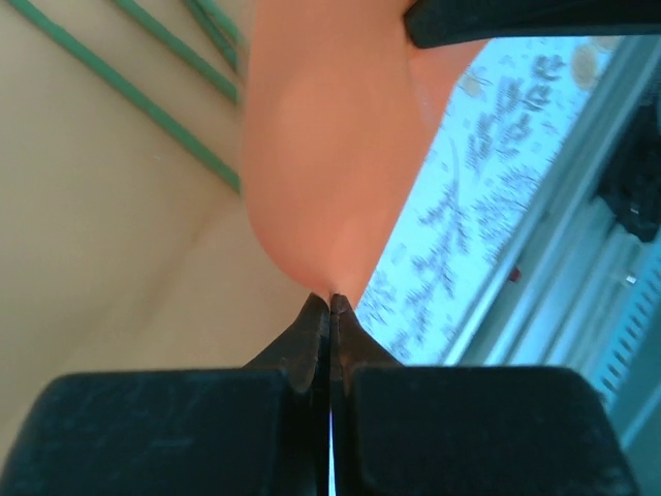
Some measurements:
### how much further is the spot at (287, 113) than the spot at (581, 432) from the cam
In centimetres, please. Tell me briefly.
Something like 15.0 centimetres.

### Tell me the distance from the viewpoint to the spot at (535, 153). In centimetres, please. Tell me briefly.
Around 25.3 centimetres.

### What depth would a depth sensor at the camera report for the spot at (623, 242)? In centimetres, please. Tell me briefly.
About 29.3 centimetres from the camera.

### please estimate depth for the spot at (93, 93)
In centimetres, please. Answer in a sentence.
It's 15.1 centimetres away.

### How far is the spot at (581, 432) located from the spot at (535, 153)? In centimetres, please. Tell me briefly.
Straight line: 26.1 centimetres.

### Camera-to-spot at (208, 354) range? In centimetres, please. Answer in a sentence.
I'd say 17.2 centimetres.

